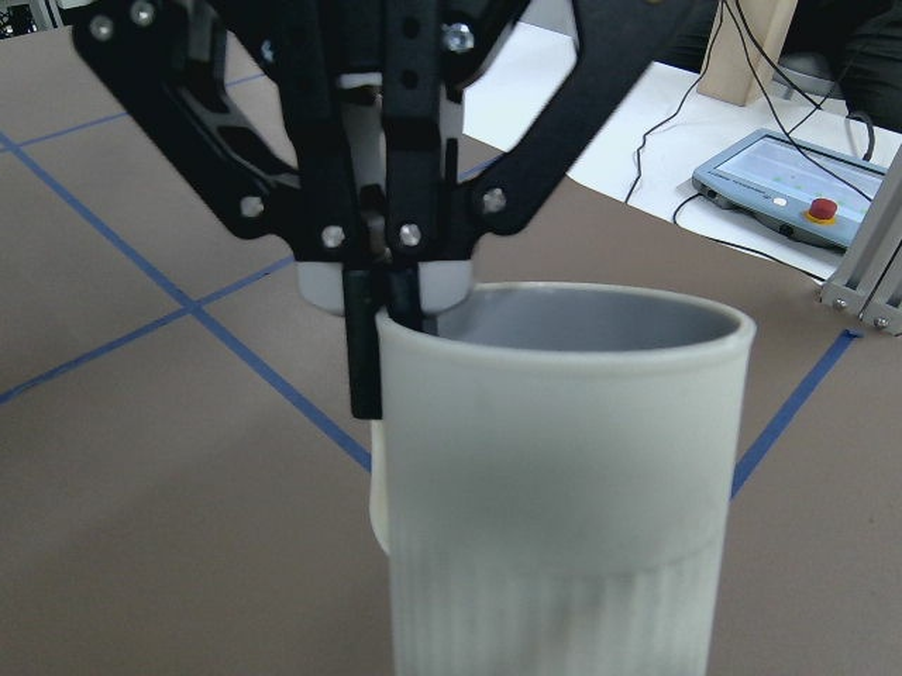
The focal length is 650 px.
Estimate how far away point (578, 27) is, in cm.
12.8
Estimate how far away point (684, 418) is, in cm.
13.8
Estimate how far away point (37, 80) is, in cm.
89.2
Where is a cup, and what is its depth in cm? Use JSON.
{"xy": [561, 423], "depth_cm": 12.6}
